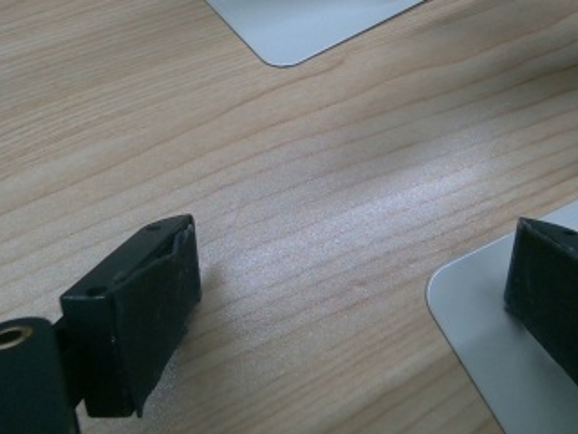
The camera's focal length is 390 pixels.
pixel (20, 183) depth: 12.3 cm.
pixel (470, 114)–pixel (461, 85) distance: 1.4 cm.
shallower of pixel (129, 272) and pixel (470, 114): Pixel (129, 272).
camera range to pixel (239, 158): 12.5 cm.
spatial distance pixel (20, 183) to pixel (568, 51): 19.5 cm.
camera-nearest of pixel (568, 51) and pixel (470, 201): Pixel (470, 201).
